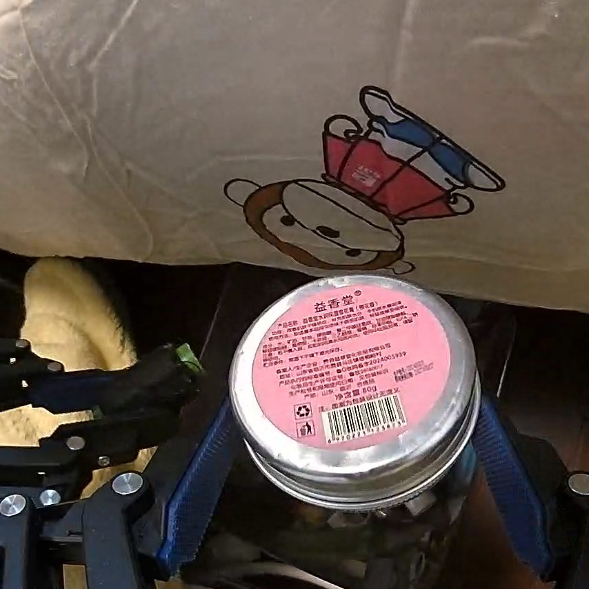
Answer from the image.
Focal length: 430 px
Checking: how far is the round metal tin at (353, 387) from my camera right now (metres)? Answer in a sentence.
The depth is 0.099 m.
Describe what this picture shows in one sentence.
A gripper with blue-lined jaws is around a container with a round silver lid and a pink label, in front of pale fabric printed with a cartoon monkey.
Could you tell me whether the round metal tin at (353, 387) would fit into a gap 0.04 m wide? Write 1 for yes and 0 for no.
0
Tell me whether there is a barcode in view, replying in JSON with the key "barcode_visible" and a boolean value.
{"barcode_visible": true}
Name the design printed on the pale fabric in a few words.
A cartoon monkey in a cap
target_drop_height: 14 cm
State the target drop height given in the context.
The target drop height is 14 cm.
